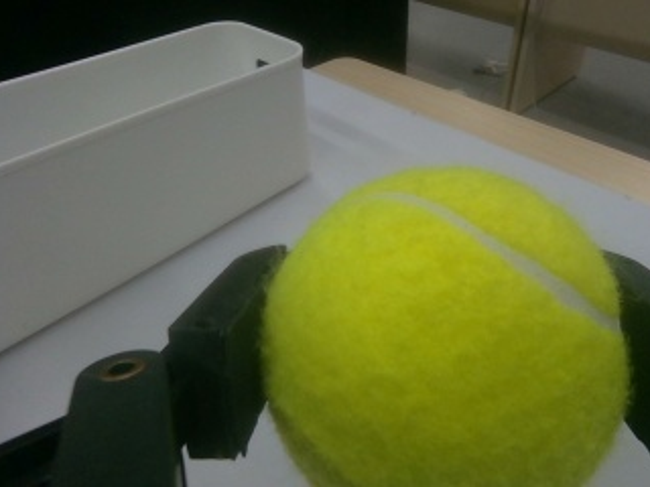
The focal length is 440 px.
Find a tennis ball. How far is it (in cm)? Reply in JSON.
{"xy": [443, 345], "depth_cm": 6.1}
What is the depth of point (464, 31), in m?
2.44
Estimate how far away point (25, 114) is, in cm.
25.7
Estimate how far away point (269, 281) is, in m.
0.08
